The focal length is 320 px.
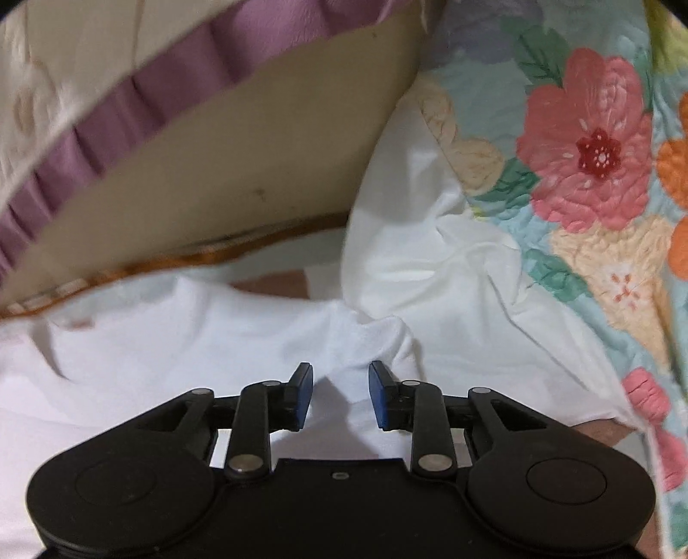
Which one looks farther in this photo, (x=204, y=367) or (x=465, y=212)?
(x=465, y=212)

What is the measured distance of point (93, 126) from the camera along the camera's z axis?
5.33 inches

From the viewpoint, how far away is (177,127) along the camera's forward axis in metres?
0.17

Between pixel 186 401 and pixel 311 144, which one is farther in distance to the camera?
pixel 311 144

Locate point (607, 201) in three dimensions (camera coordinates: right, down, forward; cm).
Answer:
(22.5, -8.2, 19.1)

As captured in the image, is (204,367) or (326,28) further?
(204,367)

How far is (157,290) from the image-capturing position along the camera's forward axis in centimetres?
24.1

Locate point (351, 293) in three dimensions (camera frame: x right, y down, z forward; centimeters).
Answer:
(0.7, -0.4, 21.8)

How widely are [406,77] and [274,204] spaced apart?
0.463 ft

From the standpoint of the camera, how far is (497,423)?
0.07 m

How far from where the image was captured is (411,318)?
0.20 m

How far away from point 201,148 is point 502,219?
0.746ft

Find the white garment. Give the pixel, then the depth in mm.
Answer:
(214, 326), 201 mm

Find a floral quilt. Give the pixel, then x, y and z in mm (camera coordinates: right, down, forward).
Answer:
(580,150), at (181, -112, 173)

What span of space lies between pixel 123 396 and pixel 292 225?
0.19m

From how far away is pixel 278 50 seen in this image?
0.12 meters

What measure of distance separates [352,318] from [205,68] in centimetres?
16.9

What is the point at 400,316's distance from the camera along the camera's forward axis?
0.20m

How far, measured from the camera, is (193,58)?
12.0 cm

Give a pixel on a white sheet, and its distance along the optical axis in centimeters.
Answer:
(452,267), 21.3 centimeters
